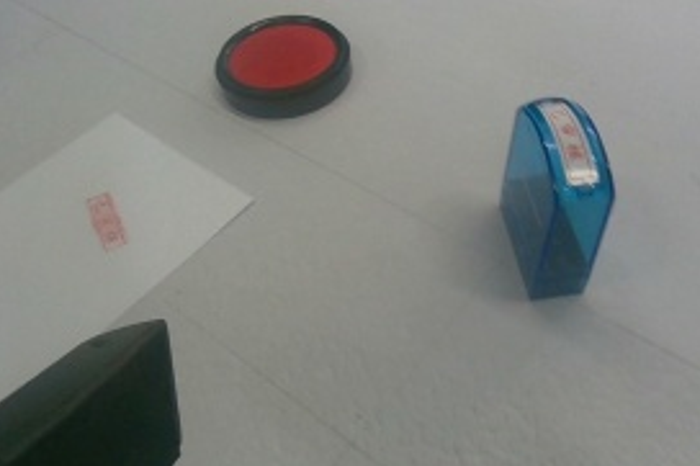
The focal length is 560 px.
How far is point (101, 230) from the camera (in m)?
0.245
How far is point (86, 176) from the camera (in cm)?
26.4
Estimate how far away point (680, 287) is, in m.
0.211
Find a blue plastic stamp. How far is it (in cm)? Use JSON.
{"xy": [559, 178], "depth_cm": 17.0}
